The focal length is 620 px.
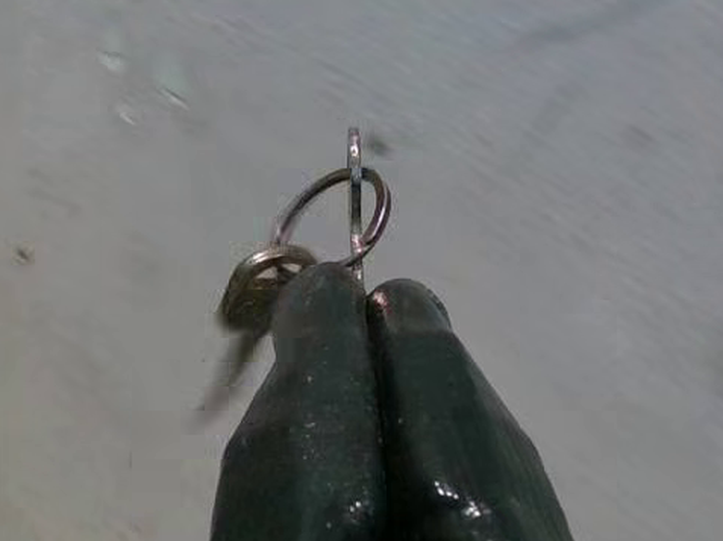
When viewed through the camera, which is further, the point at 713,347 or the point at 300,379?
the point at 713,347

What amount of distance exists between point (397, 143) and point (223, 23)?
100mm

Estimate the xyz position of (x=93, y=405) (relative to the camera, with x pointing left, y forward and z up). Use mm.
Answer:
(177, 391, -89)

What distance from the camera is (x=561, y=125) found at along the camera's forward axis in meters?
0.219

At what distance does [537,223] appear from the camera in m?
0.231

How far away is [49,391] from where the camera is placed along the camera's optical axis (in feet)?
1.358

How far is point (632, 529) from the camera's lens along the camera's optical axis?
24.1 cm

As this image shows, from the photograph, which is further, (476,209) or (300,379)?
(476,209)

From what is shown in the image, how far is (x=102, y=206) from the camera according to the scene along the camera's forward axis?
0.340 meters

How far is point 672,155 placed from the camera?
20.6 cm

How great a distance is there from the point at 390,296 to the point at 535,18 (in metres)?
0.164

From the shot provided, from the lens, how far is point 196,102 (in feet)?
0.955

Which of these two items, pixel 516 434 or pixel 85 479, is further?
pixel 85 479

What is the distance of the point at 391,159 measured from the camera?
25.1 centimetres

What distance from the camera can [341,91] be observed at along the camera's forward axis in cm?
25.4

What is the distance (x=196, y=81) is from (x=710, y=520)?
279 mm

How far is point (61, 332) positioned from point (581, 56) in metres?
0.343

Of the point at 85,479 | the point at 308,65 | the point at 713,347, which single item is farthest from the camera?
the point at 85,479

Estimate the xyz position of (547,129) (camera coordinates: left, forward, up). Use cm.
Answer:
(-6.5, 22.1, 5.0)

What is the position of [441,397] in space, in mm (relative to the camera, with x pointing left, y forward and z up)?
(-9, 66, -14)

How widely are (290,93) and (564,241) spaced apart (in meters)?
0.130

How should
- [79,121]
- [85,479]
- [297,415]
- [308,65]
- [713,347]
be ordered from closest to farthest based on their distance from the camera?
1. [297,415]
2. [713,347]
3. [308,65]
4. [79,121]
5. [85,479]

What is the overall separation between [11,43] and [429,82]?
260 mm
